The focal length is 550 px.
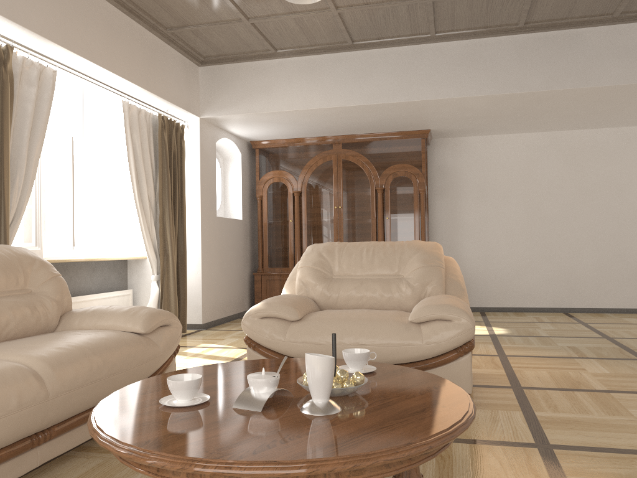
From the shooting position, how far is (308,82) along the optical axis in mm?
5715

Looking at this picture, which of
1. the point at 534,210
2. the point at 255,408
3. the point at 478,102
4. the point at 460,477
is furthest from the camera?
the point at 534,210

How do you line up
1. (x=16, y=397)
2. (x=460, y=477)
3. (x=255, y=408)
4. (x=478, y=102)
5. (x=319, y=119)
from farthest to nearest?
1. (x=319, y=119)
2. (x=478, y=102)
3. (x=460, y=477)
4. (x=16, y=397)
5. (x=255, y=408)

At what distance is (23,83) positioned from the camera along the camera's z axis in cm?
378

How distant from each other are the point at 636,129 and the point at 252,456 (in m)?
7.14

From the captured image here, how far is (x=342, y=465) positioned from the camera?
1.20m

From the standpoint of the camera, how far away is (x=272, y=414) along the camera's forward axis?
153 centimetres

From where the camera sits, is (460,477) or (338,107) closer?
(460,477)

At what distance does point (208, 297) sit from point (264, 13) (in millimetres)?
3022

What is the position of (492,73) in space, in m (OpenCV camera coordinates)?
(1.67, -1.58, 5.29)

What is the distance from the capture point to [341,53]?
18.5ft

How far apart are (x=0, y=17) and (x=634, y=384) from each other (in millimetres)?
4454

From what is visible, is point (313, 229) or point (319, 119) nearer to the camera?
point (319, 119)

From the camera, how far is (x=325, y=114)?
5.94m

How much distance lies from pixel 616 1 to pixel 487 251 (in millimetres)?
3347

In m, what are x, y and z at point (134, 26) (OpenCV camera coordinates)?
(-1.59, -1.84, 4.79)

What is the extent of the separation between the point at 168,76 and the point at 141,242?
1811 millimetres

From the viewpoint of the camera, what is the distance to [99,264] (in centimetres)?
569

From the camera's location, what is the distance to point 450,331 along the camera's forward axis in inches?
113

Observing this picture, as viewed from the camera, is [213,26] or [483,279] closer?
[213,26]

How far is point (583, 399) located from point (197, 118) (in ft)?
15.1

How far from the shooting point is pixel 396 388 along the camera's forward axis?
1797 millimetres

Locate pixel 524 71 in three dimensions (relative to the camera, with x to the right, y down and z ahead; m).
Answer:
(1.94, -1.59, 5.22)
